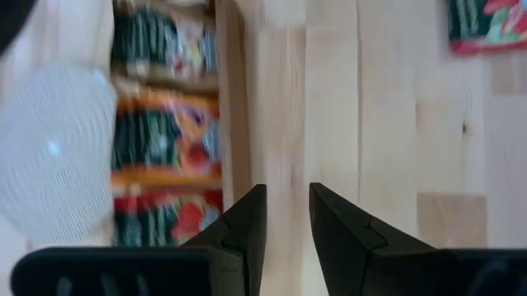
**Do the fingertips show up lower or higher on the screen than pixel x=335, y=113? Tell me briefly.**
The fingertips are lower in the photo.

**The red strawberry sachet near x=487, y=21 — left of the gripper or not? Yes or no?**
no

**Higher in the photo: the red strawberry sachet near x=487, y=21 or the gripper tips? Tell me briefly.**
In the photo, the red strawberry sachet near x=487, y=21 appears higher than the gripper tips.

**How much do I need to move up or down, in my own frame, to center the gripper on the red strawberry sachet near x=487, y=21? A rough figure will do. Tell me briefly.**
Looks like 3 inches up.

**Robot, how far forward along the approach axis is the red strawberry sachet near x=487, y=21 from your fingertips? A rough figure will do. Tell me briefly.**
Roughly 5 inches ahead of the tips.

